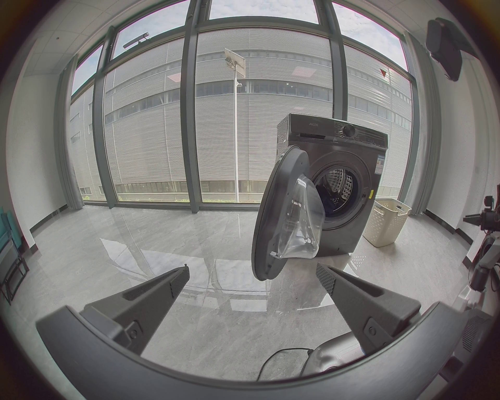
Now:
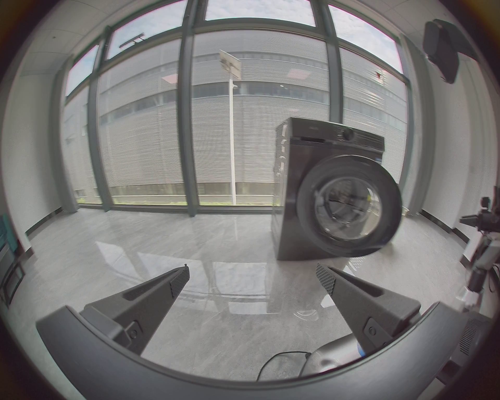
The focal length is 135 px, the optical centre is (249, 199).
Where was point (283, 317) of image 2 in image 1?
[280, 315]
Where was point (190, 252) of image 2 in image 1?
[191, 247]
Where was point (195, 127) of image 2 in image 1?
[200, 125]
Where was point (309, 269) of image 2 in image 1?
[308, 267]
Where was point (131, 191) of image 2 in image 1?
[136, 188]
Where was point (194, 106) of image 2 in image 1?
[198, 105]
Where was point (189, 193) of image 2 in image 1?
[192, 191]
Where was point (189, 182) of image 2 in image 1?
[191, 179]
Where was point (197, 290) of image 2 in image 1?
[196, 284]
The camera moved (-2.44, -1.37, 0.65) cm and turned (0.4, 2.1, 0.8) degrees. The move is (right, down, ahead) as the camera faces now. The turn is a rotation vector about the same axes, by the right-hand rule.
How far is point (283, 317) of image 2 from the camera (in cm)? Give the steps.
In image 1: (280, 315)
Lens distortion: too large to triangulate
Estimated depth ≈ 49.4 cm
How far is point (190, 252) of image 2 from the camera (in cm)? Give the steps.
In image 1: (191, 247)
Lens distortion: too large to triangulate
Estimated depth ≈ 89.6 cm
